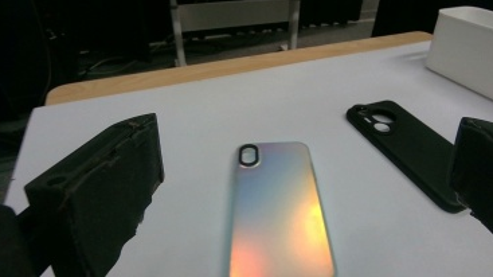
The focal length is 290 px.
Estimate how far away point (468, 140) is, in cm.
8.1
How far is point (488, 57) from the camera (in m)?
0.402
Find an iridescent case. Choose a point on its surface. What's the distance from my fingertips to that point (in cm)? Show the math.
Where the fingertips would meet: at (302, 135), depth ≈ 11.4 cm
Iridescent case: at (281, 242), depth ≈ 22.0 cm
Ahead = object depth - fingertip depth = 22.0 - 11.4 = 10.6 cm
Right of the fingertips ≈ -0.7 cm
Down from the fingertips ≈ 8.8 cm
Straight-line distance = √(ahead² + right² + down²) = √(10.6² + (-0.7)² + 8.8²) = 13.8 cm
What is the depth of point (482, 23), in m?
0.477
